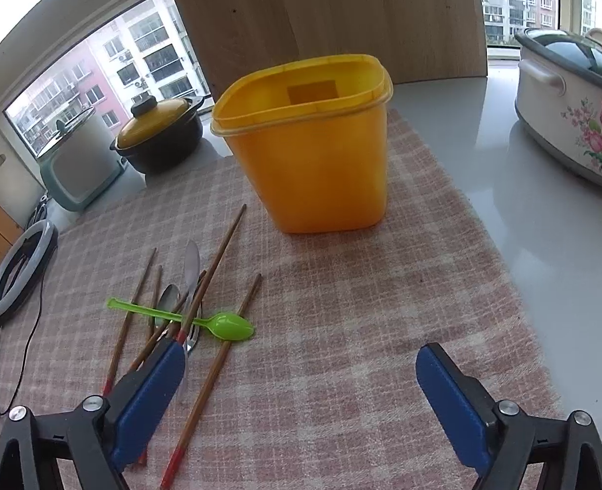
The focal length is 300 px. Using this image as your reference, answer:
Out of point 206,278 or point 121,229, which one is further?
point 121,229

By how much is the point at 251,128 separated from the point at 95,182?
1.544 feet

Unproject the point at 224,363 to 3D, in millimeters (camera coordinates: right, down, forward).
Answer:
(-66, 101, 238)

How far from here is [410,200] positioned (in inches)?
12.23

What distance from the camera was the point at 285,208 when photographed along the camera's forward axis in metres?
0.287

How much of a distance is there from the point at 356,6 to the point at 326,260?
0.462m

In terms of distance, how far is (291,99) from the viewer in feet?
0.984

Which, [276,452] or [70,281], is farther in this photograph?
[70,281]

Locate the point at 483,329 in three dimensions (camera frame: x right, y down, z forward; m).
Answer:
(0.144, 0.065, 0.200)

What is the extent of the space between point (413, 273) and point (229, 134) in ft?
0.632

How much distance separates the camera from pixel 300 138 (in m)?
0.219

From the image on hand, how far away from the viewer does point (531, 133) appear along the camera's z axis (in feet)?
1.021

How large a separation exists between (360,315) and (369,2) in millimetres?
523

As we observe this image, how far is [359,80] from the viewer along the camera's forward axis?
265mm

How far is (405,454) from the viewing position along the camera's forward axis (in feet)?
0.524

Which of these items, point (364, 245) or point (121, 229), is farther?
point (121, 229)

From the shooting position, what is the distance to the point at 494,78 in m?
0.498

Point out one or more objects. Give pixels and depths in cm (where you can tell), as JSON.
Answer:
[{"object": "empty yellow bin", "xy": [310, 159], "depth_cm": 23.6}, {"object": "rice cooker", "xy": [595, 110]}]
